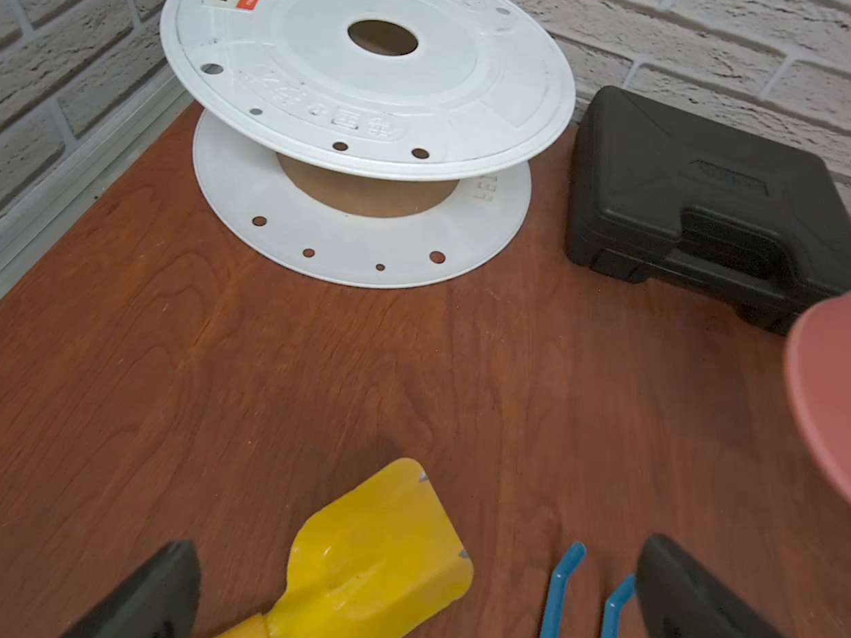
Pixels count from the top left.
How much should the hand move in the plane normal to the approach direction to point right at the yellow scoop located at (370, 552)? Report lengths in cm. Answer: You'd move 2.7 centimeters left and 13.4 centimeters down.
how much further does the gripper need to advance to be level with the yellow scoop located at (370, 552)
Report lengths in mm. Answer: Approx. 94 millimeters.
